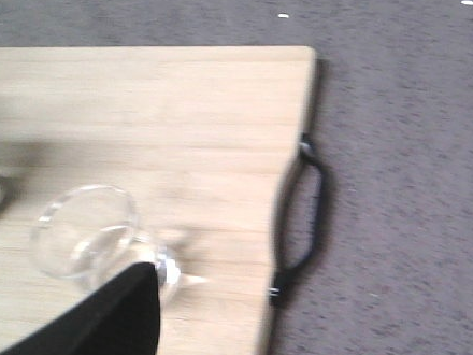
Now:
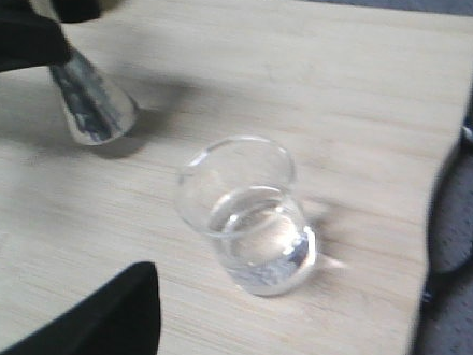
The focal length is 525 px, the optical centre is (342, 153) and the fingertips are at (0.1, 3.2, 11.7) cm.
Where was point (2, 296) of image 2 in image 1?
out of view
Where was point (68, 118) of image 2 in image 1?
out of view
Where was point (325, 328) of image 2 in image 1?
[189, 336]
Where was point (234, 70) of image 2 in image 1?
[92, 120]
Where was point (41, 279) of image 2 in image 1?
out of view
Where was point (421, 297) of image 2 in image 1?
[270, 292]
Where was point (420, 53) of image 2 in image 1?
[260, 82]
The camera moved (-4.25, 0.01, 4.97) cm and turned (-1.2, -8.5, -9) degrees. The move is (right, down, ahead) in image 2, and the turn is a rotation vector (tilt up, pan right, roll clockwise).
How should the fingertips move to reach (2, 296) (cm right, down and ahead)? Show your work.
Match in image 1: out of view, so can't triangulate
Estimated depth: about 25.9 cm
Right of the camera: about -16.6 cm
Down from the camera: about 7.0 cm
Offset = (right, down, depth) - fingertips = (-16.6, 7.0, 25.9) - (0.1, 3.2, 11.7) = (-16.7, 3.8, 14.2) cm
Would the fingertips close on that exact spot? no
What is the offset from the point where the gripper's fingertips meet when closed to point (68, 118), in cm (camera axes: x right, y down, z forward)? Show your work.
Match in image 1: out of view, so can't triangulate
Estimated depth: about 29.3 cm
Right of the camera = (x - centre x) * depth / focal length = (68 - 342) * 29.3 / 525 = -15.3 cm
Down from the camera = (y - centre y) * depth / focal length = (118 - 153) * 29.3 / 525 = -2.0 cm
Offset = (right, down, depth) - fingertips = (-15.3, -2.0, 29.3) - (0.1, 3.2, 11.7) = (-15.4, -5.2, 17.6) cm
Would the fingertips close on that exact spot? no
